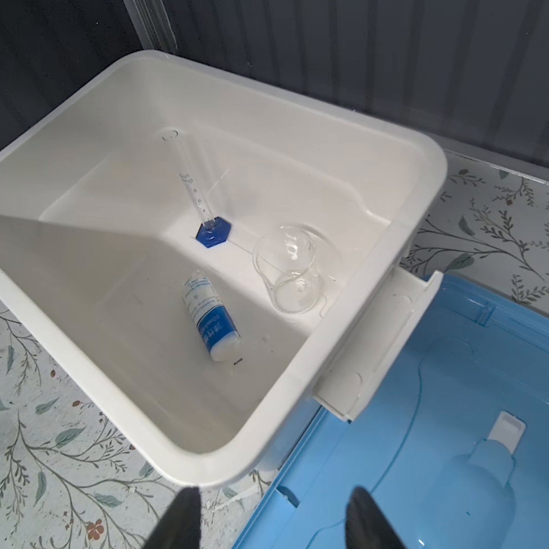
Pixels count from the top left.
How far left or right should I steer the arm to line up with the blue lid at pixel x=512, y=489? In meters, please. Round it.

Right by 0.18 meters

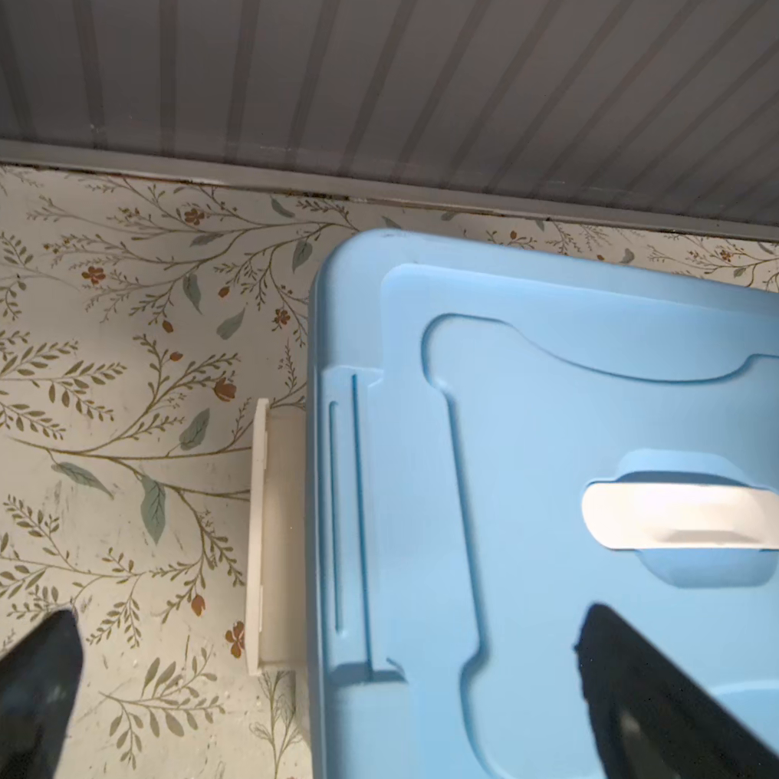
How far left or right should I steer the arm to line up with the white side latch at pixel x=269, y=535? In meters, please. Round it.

Left by 0.02 meters

